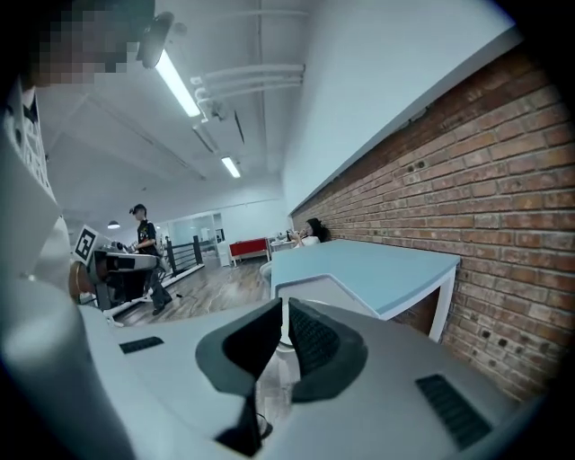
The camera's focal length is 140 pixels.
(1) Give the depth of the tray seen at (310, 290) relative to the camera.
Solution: 45 cm.
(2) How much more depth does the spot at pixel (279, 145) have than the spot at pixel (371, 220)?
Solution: 222 cm.
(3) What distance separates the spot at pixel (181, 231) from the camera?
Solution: 433 cm.
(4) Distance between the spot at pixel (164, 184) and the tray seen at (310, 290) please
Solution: 658 cm.
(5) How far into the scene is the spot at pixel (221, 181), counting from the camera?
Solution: 461 cm.
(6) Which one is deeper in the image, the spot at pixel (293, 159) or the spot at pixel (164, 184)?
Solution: The spot at pixel (164, 184).
